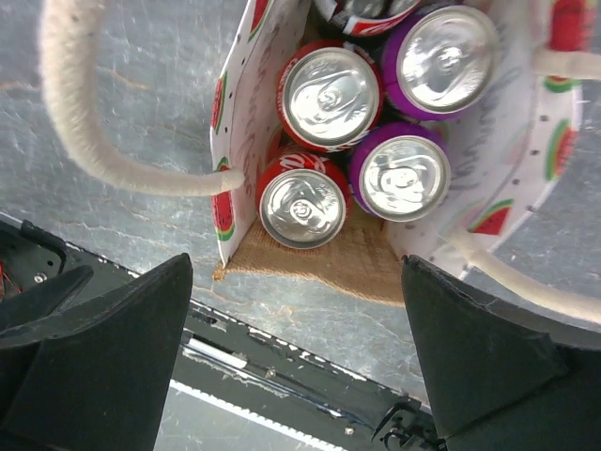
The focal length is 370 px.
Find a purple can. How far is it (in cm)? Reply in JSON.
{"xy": [399, 168], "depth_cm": 22.1}
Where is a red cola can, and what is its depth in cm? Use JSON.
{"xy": [331, 88], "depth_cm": 20.4}
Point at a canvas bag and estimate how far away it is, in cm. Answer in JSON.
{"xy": [510, 146], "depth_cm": 22.4}
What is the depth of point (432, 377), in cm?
11.7
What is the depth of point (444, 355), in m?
0.107
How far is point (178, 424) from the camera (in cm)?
46.3
